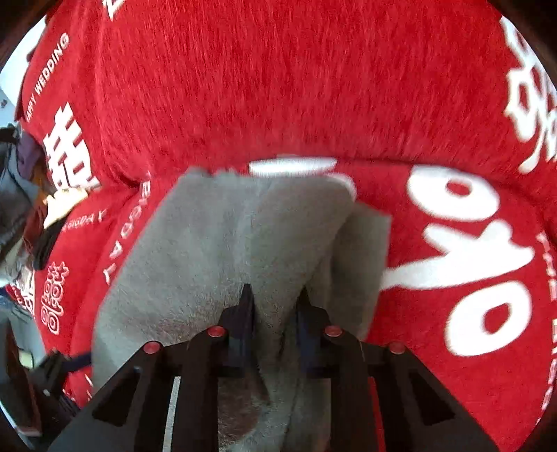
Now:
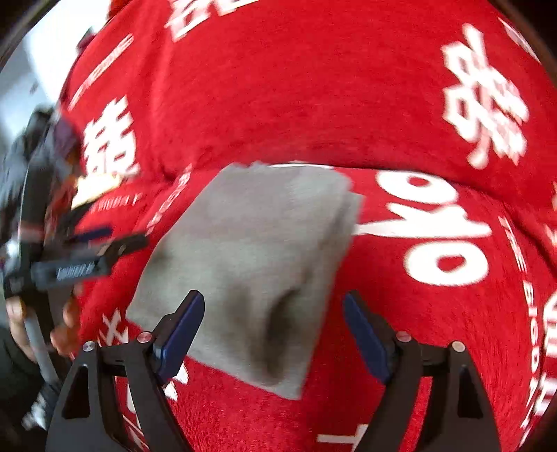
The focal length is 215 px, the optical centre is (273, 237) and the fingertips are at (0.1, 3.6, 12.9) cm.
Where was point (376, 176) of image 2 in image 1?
[407, 179]
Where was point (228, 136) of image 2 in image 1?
[184, 133]
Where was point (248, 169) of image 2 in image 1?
[209, 178]
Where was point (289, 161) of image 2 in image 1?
[274, 159]
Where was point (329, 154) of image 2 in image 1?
[335, 147]
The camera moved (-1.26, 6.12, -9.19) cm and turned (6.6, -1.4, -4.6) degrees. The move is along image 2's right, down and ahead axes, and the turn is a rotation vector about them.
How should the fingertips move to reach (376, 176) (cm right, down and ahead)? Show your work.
Match in image 1: (407, 179)
Lens distortion: large, but it mostly cancels out here
Corrected for the turn = (407, 179) rotated by (-6.6, 1.4, 4.6) degrees = (415, 215)
Disparity in x = 415 - 376 = 39 px
Pixels from centre = 415 - 273 = 142 px
Depth = (focal length · move right - pixels from centre · move ahead) / disparity = (215 · (-1.26) - 142 · (-9.19)) / 39 = (-270.9 - (-1304.98)) / 39 = 1034.08 / 39 = 26.5 cm
Right of the camera ≈ 14.5 cm
Down from the camera ≈ -8.5 cm
From the fingertips = (right, down, depth) - fingertips = (14.5, -8.5, 26.5) - (0.1, 3.6, 12.9) = (14.4, -12.1, 13.6) cm
Between the fingers? no
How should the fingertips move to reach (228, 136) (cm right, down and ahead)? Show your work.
Match in image 1: (184, 133)
Lens distortion: too large to triangulate
Depth ≈ 30.2 cm
Right of the camera ≈ -7.0 cm
Down from the camera ≈ -15.8 cm
From the fingertips = (right, down, depth) - fingertips = (-7.0, -15.8, 30.2) - (0.1, 3.6, 12.9) = (-7.1, -19.4, 17.3) cm
Between the fingers? no
